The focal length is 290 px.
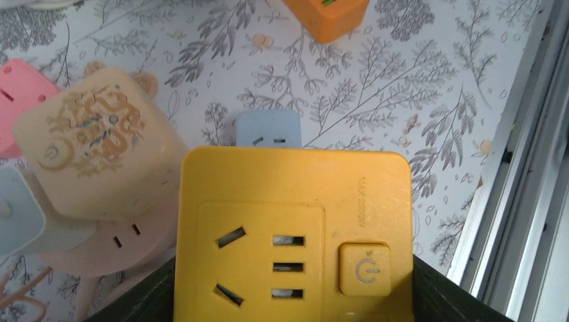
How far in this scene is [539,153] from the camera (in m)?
0.233

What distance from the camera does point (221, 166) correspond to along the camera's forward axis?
0.241ft

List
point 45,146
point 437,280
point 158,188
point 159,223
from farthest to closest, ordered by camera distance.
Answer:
point 159,223 > point 158,188 > point 45,146 > point 437,280

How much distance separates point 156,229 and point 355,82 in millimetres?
183

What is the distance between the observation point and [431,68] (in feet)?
0.796

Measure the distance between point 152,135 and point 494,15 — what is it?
301 millimetres

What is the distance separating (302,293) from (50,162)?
12.3 cm

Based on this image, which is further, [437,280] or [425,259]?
[425,259]

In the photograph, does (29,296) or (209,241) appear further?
(29,296)

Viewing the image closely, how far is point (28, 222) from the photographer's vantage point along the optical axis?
0.445 feet

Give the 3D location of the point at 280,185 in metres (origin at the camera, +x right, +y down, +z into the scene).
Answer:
(-0.001, 0.006, 0.074)

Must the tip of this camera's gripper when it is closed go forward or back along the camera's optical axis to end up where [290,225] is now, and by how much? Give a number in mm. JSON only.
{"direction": "back", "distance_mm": 23}

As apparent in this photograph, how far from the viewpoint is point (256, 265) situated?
71mm

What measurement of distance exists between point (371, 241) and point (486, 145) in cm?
21.0

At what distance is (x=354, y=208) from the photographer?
75 millimetres

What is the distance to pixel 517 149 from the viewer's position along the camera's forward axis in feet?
0.780

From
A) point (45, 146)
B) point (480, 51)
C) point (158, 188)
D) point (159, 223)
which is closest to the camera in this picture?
point (45, 146)

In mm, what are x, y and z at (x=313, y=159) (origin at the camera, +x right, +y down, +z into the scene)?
(7, 0, 76)

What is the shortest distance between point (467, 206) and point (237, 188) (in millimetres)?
208

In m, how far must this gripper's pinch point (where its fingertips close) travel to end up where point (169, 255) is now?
0.135

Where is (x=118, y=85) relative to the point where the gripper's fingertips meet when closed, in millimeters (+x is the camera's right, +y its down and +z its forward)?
(-80, -69, 40)

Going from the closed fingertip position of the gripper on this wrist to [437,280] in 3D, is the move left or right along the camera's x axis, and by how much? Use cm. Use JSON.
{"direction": "right", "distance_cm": 3.4}

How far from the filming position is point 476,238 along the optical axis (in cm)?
21.8

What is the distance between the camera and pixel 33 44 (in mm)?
235

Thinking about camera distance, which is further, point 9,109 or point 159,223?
point 9,109

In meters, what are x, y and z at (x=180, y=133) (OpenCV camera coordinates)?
(-0.080, -0.021, 0.222)

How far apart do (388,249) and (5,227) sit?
16.9cm
